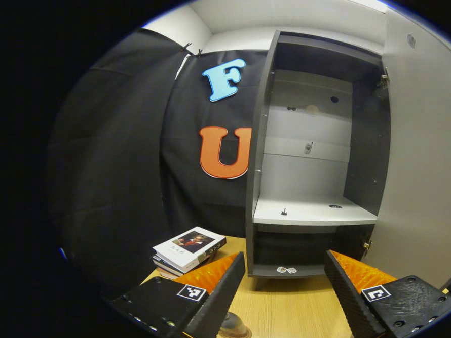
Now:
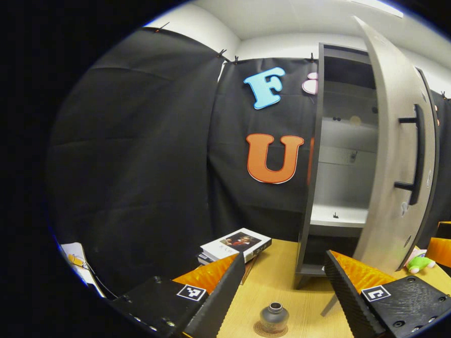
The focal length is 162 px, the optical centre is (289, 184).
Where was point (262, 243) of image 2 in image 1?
[215, 242]
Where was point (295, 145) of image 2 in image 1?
[249, 137]
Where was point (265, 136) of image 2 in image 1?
[218, 129]
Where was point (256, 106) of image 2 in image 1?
[211, 98]
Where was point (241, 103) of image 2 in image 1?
[197, 96]
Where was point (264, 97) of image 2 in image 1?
[221, 89]
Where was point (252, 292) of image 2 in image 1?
hidden
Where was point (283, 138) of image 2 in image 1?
[237, 131]
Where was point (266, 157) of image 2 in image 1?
[219, 151]
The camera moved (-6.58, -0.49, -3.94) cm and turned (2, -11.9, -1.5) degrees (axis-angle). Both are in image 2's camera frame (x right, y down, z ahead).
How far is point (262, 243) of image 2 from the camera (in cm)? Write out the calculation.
Match in image 1: (215, 242)
Lens distortion: too large to triangulate
Depth by eye ≈ 59.9 cm
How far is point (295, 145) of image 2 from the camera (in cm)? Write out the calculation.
Match in image 1: (249, 137)
Lens distortion: too large to triangulate
Depth by eye ≈ 81.4 cm
